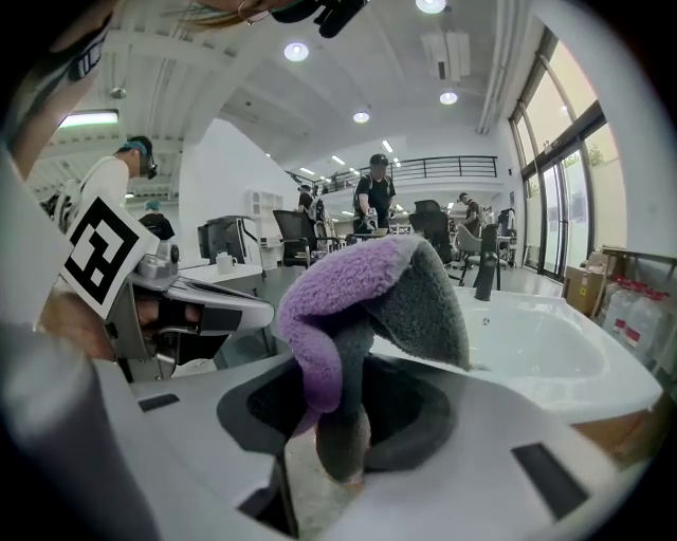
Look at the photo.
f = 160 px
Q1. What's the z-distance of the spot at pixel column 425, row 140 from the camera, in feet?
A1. 12.4

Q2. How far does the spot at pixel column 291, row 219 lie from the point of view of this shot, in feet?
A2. 5.6

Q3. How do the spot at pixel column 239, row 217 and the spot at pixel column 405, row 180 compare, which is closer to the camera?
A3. spot at pixel column 239, row 217

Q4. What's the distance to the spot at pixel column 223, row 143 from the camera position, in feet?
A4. 7.4

